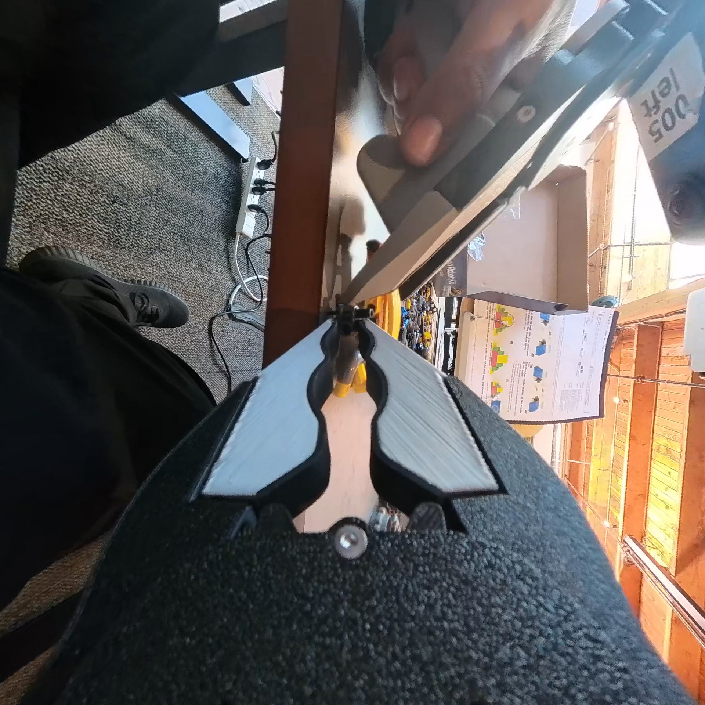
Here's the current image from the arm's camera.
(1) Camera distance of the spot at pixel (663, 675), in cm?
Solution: about 4.1 cm
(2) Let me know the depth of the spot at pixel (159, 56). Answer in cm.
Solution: about 25.1 cm
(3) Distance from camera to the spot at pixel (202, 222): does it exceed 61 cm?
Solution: yes
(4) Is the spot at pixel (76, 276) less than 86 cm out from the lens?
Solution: yes
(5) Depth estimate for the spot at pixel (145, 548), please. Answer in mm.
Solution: about 54 mm
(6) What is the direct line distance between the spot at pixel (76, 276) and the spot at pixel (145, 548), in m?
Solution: about 0.626 m
